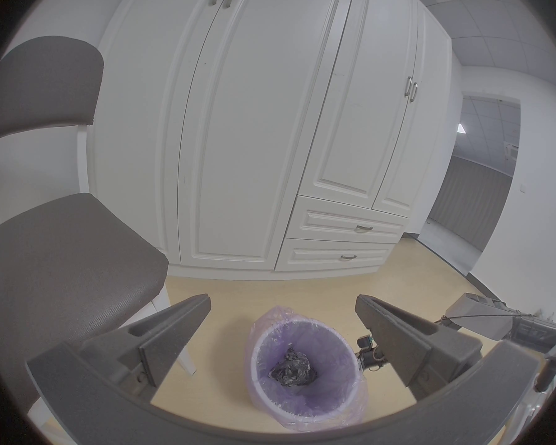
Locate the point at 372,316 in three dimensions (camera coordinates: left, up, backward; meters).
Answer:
(-0.049, -0.049, -0.069)

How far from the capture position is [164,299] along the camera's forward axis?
184 millimetres

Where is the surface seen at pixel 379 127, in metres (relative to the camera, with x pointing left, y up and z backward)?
(-0.402, 0.380, -0.513)

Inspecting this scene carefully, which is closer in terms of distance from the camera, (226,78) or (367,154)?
(226,78)

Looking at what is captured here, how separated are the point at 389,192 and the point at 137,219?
1.08m

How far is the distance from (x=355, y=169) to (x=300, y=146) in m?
0.26

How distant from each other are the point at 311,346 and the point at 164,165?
26.20 inches

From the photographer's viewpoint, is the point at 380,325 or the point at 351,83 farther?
the point at 351,83

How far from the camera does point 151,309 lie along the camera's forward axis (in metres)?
0.16

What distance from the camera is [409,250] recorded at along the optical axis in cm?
157.0

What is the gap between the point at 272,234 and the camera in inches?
24.75

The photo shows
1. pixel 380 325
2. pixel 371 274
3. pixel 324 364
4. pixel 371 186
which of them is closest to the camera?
pixel 380 325

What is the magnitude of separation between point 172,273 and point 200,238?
24.4 centimetres

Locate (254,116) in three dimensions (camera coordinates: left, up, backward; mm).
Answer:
(69, 308, -415)

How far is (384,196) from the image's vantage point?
690 millimetres

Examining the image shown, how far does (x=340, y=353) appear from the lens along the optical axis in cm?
30.7

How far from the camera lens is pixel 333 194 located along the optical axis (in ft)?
2.00

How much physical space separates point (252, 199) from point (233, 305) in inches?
16.78

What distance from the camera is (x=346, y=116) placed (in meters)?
0.47

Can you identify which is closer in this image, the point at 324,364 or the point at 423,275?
the point at 324,364

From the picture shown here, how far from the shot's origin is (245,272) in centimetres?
70.0

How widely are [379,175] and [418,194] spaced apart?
413mm

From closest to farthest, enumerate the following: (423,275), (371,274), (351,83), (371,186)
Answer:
(351,83)
(371,186)
(371,274)
(423,275)
